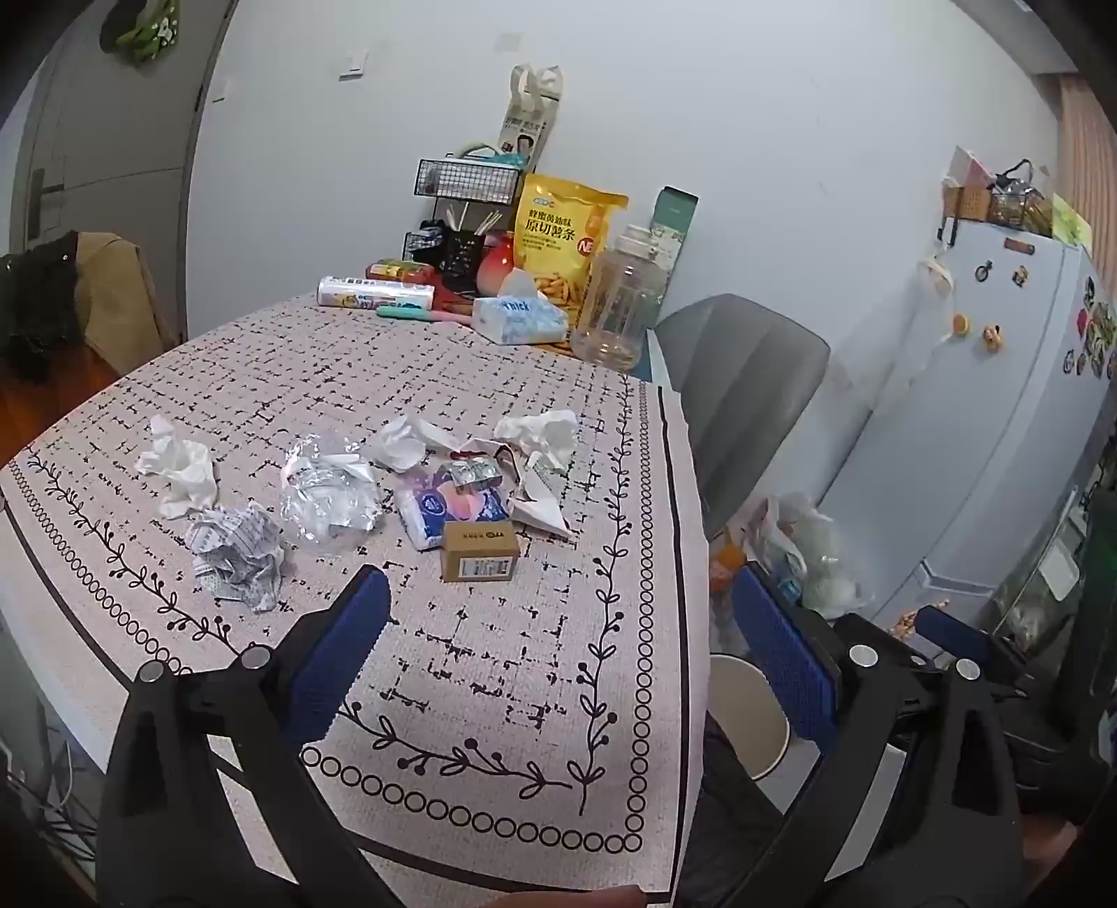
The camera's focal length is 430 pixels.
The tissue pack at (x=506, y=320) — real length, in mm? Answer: 157 mm
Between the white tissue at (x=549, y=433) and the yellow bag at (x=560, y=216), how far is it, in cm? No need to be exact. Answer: 56 cm
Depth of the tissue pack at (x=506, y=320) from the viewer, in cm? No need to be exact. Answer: 62 cm
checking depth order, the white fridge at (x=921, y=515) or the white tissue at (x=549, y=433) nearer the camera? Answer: the white tissue
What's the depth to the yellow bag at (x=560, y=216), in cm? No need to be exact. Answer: 73 cm
